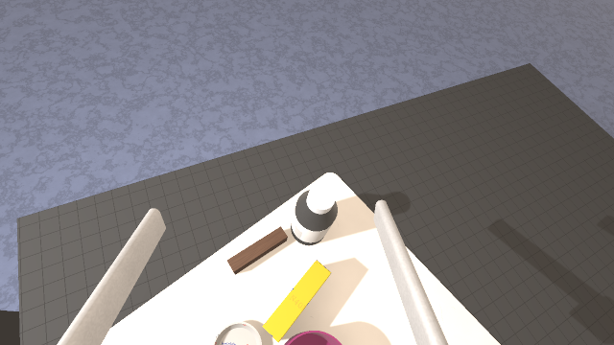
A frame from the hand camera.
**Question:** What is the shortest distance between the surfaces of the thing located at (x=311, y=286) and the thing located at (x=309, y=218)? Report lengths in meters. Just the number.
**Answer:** 0.029

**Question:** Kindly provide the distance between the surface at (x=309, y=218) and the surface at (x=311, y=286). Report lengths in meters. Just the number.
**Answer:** 0.074

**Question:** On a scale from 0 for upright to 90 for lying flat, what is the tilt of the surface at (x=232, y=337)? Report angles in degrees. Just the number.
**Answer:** 90

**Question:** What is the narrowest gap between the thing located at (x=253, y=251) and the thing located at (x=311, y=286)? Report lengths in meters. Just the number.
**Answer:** 0.048

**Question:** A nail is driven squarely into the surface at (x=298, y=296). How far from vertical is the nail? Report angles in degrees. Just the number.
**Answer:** 0

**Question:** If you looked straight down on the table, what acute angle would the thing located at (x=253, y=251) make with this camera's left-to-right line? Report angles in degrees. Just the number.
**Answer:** 36

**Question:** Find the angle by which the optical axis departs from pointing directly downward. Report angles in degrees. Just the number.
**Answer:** 30

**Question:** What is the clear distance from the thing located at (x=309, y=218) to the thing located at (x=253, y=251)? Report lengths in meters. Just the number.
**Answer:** 0.011

